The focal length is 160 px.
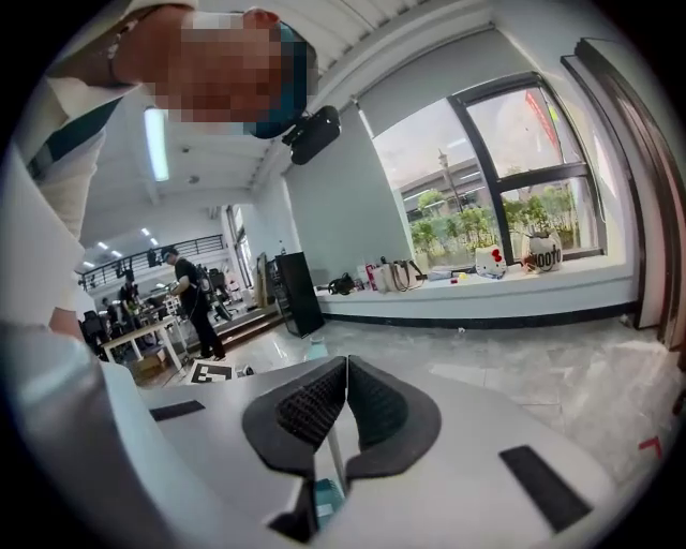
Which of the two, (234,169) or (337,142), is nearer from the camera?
(337,142)

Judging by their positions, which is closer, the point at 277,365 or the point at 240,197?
the point at 277,365

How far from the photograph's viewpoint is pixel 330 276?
2.530 m

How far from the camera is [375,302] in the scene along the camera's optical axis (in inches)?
69.16

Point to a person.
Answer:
[194,296]

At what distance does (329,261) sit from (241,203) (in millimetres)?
2819

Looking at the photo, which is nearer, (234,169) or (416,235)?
(416,235)

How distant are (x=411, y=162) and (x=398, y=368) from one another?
1.839 metres

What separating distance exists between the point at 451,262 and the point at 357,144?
169.9cm

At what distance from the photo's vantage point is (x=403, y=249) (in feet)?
5.509

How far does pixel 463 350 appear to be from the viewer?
3.063 ft

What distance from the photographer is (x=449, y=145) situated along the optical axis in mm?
1096

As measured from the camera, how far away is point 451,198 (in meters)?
1.272

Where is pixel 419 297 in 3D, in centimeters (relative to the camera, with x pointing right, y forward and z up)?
(68.8, 138.0, -22.6)

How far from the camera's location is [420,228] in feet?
5.113

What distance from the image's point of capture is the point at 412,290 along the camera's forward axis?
1.416 metres

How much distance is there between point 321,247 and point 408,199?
1.476m

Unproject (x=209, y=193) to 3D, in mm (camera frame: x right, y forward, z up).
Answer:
(-2936, 2742, 1734)

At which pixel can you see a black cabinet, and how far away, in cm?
[296,292], 213.7 cm
